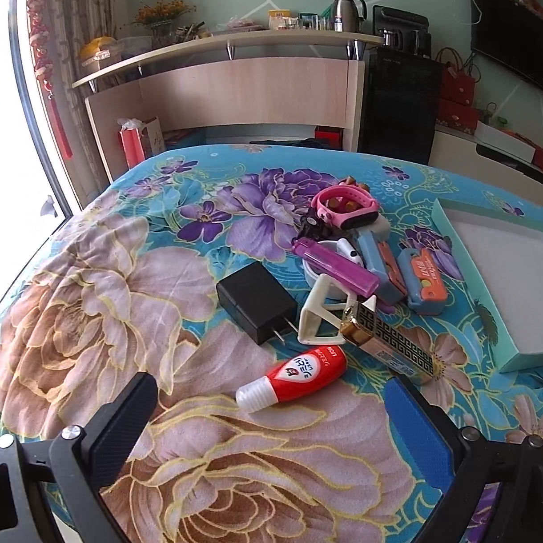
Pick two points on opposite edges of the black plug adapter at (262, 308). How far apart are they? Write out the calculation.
Physical size ≈ 5.8 cm
Opposite edges: (231, 274), (283, 331)
Size in the image = √((283 − 231)² + (331 − 274)²) = 77 px
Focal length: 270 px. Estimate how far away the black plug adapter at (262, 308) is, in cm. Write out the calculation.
Distance from the camera = focal length × physical size / size in the image = 270 × 5.8 / 77 = 20.3 cm
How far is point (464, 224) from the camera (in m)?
0.300
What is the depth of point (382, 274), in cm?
20.2
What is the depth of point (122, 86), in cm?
101.7
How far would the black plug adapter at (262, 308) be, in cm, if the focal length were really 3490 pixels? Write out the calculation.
Distance from the camera = focal length × physical size / size in the image = 3490 × 5.8 / 77 = 262.9 cm
